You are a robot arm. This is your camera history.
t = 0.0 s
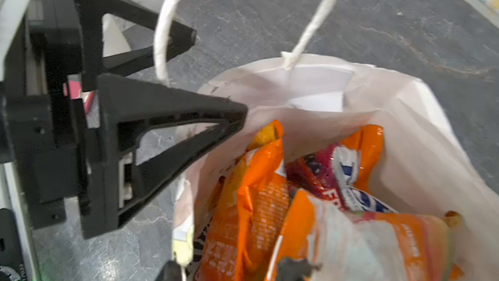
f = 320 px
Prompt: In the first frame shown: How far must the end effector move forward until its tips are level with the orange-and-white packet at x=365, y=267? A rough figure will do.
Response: About 5 cm

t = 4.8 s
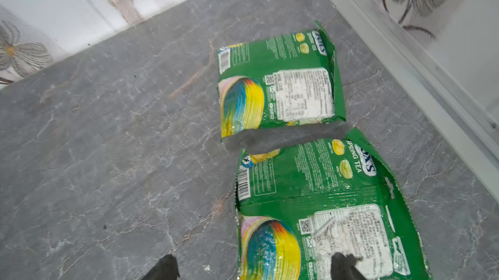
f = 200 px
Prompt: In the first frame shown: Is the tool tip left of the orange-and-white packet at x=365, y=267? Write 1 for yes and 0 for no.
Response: 1

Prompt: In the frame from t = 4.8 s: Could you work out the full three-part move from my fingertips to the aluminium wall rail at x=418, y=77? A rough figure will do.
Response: 21 cm to the right / 6 cm up / 20 cm forward

